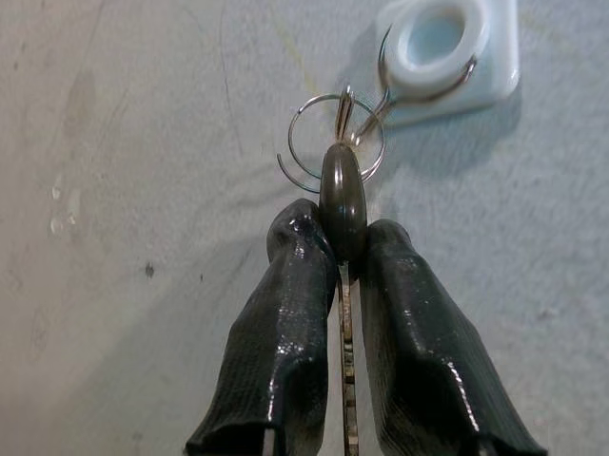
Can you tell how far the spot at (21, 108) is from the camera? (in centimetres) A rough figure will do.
Depth: 36 centimetres.

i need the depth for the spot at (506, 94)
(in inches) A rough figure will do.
Maybe 4 inches.

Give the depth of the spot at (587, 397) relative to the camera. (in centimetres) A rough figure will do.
The spot at (587, 397) sits about 9 centimetres away.

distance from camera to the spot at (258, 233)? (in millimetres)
Roughly 150 millimetres from the viewpoint.

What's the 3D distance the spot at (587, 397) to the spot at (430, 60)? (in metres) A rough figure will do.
Roughly 0.09 metres in a straight line.

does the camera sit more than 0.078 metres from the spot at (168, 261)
Yes

